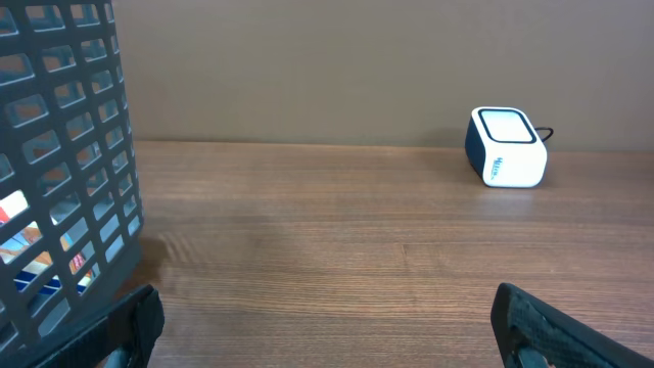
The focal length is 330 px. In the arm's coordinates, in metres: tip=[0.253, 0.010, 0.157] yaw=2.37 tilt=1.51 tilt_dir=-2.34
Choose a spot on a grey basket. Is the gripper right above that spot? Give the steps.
Grey basket: pixel (68, 245)
Where the gripper would land: below the image
Error right in the image ≈ -0.189 m
Error up in the image ≈ 0.119 m
Image right, in the arm's axes = (cos(yaw), sin(yaw)) = (cos(2.37), sin(2.37)) = (-0.717, 0.697)
Image up, in the arm's axes = (-sin(yaw), cos(yaw)) = (-0.697, -0.717)
Move = error right × image right + error up × image up = -0.189 × (-0.717, 0.697) + 0.119 × (-0.697, -0.717) = (0.053, -0.217) m
Goal = tip + move = (0.253, 0.010) + (0.053, -0.217) = (0.306, -0.207) m
Distance to move = √(0.053² + (-0.217)²) = 0.223 m
Lined up (within 0.02 m)? 0.223 ≥ 0.02, so no
